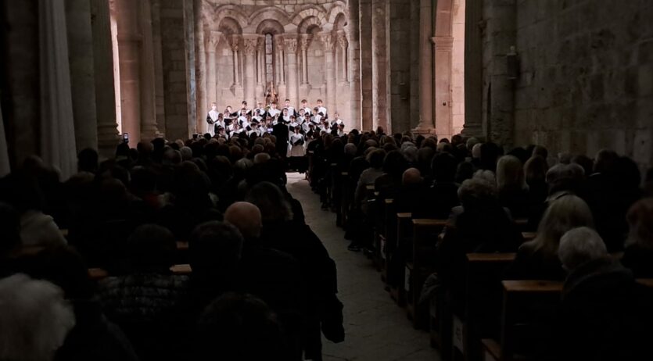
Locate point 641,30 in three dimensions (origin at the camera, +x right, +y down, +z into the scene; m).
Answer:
(3.57, -1.71, 8.43)

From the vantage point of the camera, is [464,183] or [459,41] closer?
[464,183]

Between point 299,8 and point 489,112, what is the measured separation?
68.8ft

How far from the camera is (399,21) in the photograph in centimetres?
2059

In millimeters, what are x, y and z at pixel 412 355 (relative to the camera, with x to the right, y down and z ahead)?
(711, 1445, 6148)

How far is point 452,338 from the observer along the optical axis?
231 inches

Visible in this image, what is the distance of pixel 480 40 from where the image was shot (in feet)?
45.1

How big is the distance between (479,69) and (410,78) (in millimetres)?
6361

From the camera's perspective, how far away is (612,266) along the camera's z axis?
11.8ft

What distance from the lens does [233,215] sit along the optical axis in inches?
171

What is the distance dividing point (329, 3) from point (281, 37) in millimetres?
2755

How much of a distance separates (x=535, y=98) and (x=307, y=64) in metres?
22.2

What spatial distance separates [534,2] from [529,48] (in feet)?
2.41

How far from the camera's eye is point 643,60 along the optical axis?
842cm

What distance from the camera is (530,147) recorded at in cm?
978

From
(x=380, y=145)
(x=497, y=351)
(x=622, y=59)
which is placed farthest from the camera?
(x=380, y=145)

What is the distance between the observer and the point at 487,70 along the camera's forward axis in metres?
13.3

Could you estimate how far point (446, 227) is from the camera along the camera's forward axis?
5945mm

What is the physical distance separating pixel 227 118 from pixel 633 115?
20.5m

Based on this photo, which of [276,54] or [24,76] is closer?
[24,76]

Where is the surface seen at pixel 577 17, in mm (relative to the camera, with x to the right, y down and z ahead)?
(3458, -2246, 10242)

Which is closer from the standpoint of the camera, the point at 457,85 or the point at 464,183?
the point at 464,183

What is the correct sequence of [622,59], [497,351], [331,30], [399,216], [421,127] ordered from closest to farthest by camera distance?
1. [497,351]
2. [399,216]
3. [622,59]
4. [421,127]
5. [331,30]
